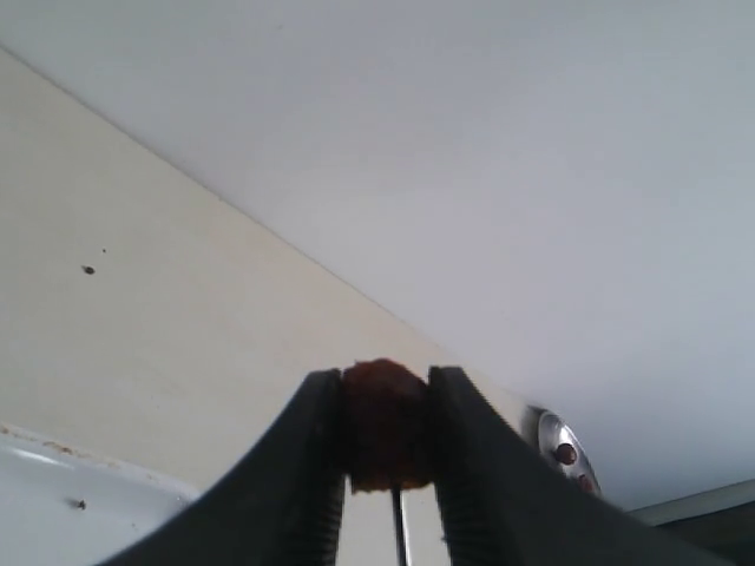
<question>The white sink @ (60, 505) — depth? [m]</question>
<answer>Close to 0.242 m.</answer>
